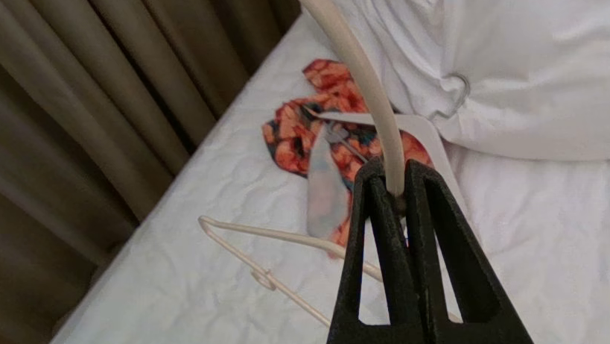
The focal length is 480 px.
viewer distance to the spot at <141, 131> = 1.727 m
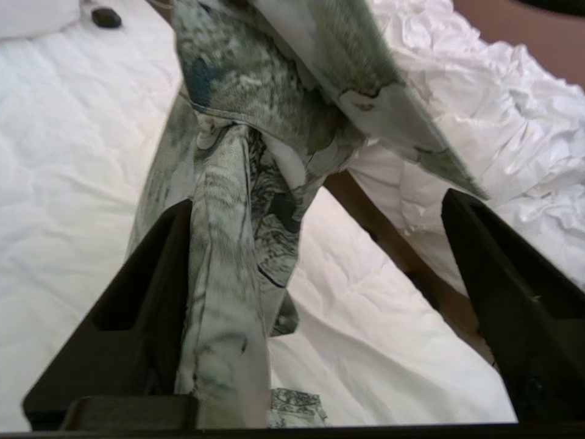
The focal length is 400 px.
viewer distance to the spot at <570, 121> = 1.201 m
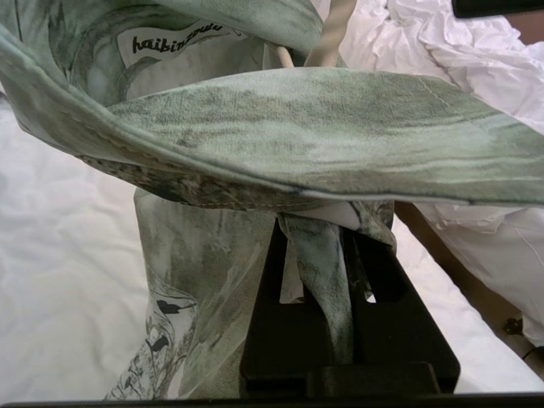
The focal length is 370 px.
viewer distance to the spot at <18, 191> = 0.483 m
